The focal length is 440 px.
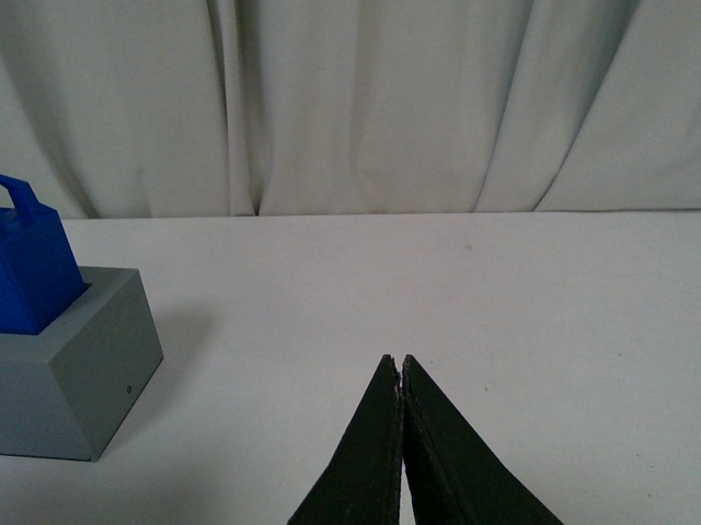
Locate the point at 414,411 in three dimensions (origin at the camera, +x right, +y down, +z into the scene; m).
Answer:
(0.012, 0.026, 0.079)

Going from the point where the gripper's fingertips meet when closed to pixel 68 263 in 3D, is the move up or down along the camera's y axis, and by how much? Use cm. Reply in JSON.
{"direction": "up", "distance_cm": 2.5}

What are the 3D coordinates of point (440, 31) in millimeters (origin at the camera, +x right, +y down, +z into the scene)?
(92, -243, 444)

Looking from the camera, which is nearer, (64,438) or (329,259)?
(64,438)

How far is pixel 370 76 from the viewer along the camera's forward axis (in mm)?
466

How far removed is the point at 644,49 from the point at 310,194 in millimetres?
391

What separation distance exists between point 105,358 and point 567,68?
1.681 ft

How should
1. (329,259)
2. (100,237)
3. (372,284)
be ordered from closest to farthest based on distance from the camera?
(372,284) → (329,259) → (100,237)

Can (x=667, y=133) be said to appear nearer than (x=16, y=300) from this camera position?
No

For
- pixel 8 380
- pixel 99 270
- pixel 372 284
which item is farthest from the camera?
pixel 372 284

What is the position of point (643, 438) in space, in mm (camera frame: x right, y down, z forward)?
(188, 110, 278)

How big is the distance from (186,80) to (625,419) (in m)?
0.49

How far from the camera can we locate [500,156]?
0.52 meters

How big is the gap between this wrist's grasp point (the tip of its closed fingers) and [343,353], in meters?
0.25

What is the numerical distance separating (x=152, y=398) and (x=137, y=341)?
42 millimetres

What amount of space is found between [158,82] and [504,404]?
45.3cm

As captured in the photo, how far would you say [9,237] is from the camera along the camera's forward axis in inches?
8.55

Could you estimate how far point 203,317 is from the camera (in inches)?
15.27

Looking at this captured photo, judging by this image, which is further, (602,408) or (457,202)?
(457,202)

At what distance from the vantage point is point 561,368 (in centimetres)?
33.3

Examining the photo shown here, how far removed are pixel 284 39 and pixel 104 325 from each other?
0.33 m

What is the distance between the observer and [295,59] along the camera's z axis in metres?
0.45

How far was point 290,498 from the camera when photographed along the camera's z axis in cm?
24.3

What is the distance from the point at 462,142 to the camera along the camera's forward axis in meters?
0.52

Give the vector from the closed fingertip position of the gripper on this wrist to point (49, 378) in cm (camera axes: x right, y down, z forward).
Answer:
(-16.4, 3.5, 12.4)

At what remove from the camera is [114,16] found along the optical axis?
1.396ft

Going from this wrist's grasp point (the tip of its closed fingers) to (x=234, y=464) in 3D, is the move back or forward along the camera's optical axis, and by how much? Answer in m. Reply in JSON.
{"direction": "forward", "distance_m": 0.161}
